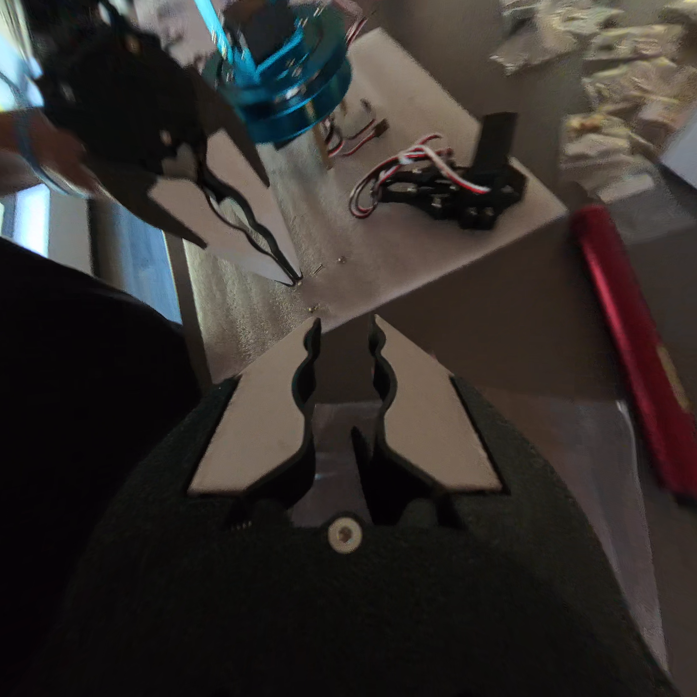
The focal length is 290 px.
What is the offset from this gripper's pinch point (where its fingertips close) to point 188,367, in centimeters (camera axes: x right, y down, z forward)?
(-12.7, 3.0, 8.2)

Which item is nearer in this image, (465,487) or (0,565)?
(465,487)

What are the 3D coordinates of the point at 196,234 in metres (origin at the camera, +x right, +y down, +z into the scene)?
(-0.096, -0.072, 0.185)

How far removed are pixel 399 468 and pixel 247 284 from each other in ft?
0.71

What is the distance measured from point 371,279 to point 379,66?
0.25m

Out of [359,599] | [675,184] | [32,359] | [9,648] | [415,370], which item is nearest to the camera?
[359,599]

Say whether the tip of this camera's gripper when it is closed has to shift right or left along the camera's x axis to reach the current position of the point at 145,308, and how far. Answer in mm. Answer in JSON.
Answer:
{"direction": "left", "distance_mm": 172}

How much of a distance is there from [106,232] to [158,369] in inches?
105.51

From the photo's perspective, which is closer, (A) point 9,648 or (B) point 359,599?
(B) point 359,599

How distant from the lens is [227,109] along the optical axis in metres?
0.18

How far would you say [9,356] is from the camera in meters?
0.15

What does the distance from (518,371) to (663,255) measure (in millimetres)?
115

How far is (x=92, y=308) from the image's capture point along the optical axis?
21.2 cm

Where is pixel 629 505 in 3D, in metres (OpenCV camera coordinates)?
(0.137, 0.077, 0.143)

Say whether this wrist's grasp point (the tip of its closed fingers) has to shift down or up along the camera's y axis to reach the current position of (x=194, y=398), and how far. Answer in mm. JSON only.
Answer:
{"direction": "down", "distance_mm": 53}

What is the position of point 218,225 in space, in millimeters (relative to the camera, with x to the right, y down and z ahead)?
(-84, -80, 189)

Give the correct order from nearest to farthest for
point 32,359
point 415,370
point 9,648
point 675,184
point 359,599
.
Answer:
point 359,599
point 415,370
point 9,648
point 32,359
point 675,184

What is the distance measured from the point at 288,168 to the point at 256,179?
107 mm

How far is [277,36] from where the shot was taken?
207 mm

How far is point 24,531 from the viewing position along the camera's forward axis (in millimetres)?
138

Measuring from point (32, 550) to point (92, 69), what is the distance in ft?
0.79

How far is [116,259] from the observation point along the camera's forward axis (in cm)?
202.6

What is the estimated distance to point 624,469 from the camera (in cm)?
14.8

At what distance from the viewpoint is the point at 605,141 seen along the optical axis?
0.21m

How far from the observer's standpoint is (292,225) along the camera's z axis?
25.5cm

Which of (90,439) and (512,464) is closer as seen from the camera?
(512,464)

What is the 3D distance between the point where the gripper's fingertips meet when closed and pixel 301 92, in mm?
183
